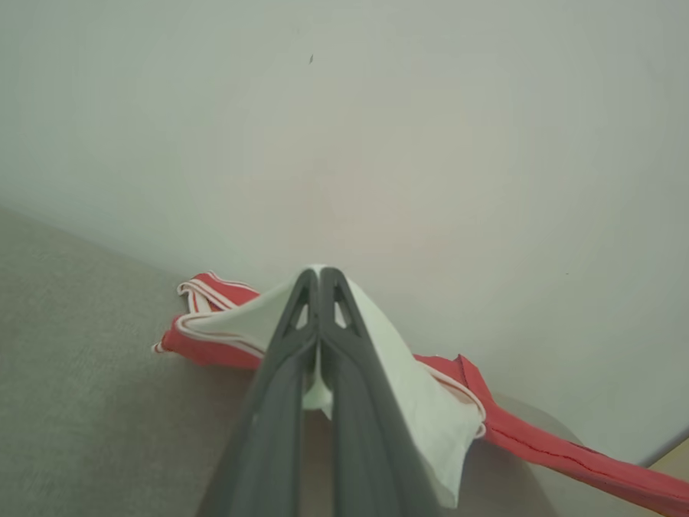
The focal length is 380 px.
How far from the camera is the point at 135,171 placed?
0.44 m

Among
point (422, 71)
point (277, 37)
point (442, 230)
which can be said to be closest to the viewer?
point (277, 37)

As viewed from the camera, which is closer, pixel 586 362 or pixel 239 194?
pixel 239 194

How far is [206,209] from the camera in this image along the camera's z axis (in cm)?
48.1

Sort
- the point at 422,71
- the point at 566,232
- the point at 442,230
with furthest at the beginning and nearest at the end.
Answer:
1. the point at 566,232
2. the point at 442,230
3. the point at 422,71

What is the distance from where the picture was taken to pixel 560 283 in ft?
2.29

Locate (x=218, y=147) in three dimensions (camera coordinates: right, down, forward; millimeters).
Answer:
(-156, -138, 452)

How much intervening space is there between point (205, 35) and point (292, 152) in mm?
160

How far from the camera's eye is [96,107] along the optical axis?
0.40 meters

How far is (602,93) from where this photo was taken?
1.804 feet

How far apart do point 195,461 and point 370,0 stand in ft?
1.59

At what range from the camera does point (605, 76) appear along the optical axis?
1.770ft

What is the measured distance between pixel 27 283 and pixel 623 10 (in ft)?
2.43

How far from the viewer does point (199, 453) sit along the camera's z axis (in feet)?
0.70

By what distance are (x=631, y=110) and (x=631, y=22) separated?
0.12 metres

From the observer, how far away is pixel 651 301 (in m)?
0.78

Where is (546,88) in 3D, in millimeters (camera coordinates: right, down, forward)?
(276, -233, 526)

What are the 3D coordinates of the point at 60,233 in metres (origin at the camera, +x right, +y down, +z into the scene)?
(-0.262, -0.023, 0.317)

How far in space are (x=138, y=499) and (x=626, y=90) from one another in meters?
0.74

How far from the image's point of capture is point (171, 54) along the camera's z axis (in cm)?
39.9

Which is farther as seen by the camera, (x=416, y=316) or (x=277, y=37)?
(x=416, y=316)

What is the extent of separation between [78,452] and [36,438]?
21 mm

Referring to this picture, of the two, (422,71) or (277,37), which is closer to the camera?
(277,37)
